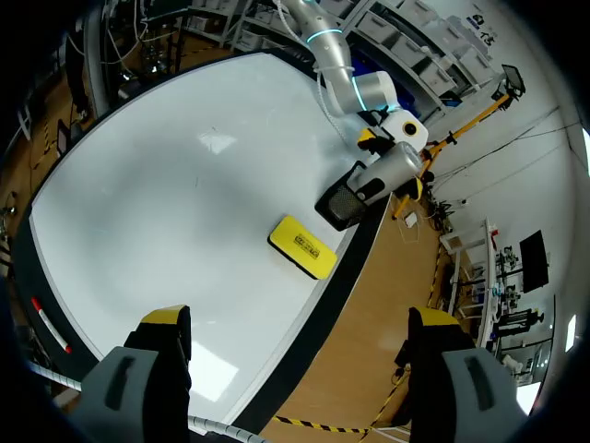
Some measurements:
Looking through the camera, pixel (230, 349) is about 8.8 inches away.
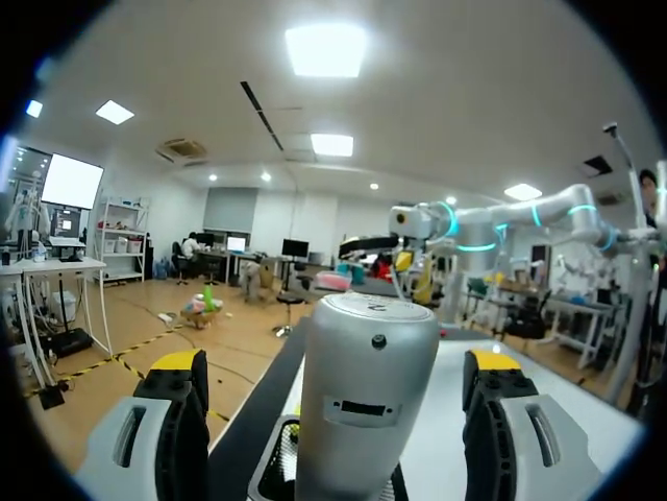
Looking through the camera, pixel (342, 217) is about 199.1 inches away.
